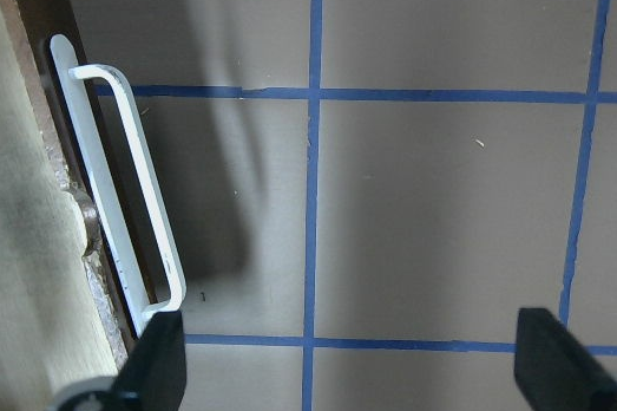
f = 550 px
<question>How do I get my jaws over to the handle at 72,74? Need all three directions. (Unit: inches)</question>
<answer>Left 6.1 inches, up 2.7 inches and forward 7.1 inches</answer>
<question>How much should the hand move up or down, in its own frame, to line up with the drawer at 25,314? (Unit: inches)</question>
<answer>Down 4.0 inches</answer>
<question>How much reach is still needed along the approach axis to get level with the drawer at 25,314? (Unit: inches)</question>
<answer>Around 8.8 inches</answer>
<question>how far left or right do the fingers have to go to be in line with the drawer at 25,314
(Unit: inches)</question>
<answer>Left 8.8 inches</answer>
